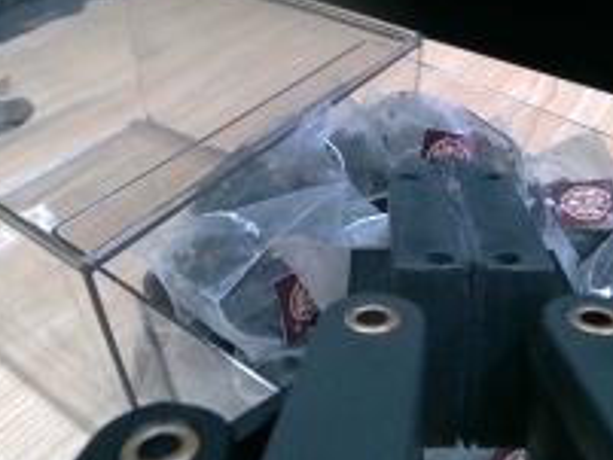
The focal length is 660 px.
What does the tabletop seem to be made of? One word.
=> Wood
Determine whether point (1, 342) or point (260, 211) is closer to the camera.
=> Point (260, 211)
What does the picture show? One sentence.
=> A dark robotic gripper is in front of a clear box holding translucent sachets with dark red tags, on a light surface with a wood-like grain.
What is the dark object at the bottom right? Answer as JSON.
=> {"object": "gripper"}
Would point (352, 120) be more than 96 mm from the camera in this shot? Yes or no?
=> Yes
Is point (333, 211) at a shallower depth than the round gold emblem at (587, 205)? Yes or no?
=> Yes
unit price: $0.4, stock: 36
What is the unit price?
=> $0.4 per unit
